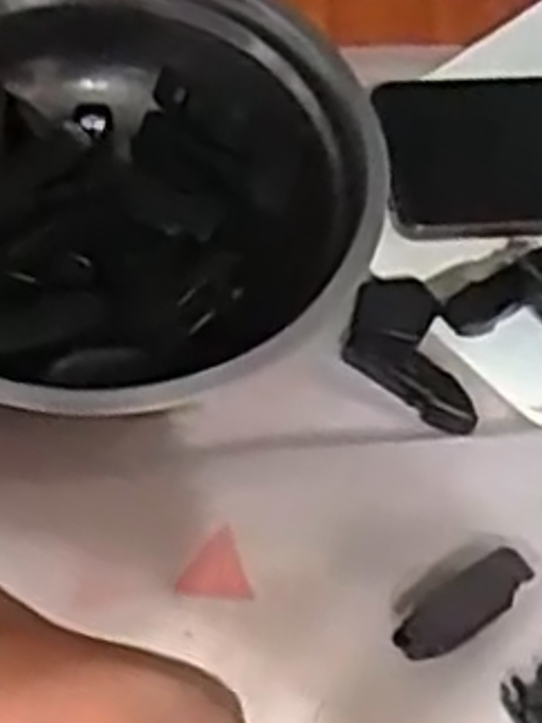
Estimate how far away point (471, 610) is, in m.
0.418
